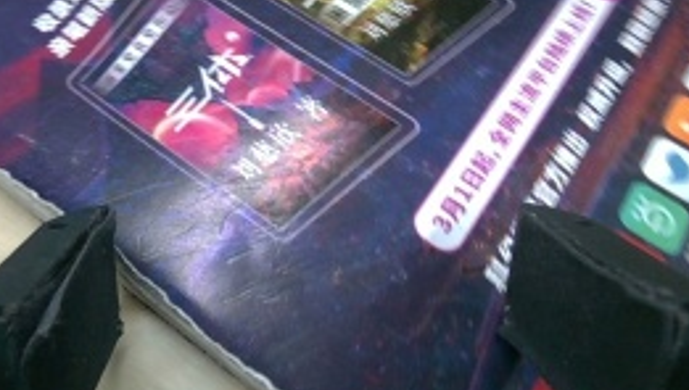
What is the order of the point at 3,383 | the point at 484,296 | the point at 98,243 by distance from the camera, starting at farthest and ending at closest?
the point at 484,296
the point at 98,243
the point at 3,383

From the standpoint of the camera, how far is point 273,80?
124mm

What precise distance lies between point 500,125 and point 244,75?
0.187 feet

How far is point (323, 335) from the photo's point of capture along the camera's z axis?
0.10m

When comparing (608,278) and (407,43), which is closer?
(608,278)

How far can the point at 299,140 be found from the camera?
0.390 ft

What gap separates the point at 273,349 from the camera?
3.92 inches

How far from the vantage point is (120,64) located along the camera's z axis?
119mm

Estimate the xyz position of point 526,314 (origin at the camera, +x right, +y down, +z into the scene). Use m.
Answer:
(0.027, 0.018, 0.090)

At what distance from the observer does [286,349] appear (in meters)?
0.10

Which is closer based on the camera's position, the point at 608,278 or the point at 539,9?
the point at 608,278

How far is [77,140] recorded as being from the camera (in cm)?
10.9

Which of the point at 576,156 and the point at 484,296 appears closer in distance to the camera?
the point at 484,296

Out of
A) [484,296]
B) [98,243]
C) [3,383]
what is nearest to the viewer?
[3,383]

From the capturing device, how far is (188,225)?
4.19 inches

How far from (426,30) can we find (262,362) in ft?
0.28

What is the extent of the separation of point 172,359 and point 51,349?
4.2 centimetres

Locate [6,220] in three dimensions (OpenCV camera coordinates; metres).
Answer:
(-0.067, 0.005, 0.106)

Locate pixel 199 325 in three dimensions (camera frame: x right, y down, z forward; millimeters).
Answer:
(-26, 23, 99)

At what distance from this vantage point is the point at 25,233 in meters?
0.10

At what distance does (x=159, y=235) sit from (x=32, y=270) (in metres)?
0.04

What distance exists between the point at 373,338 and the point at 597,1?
0.352ft
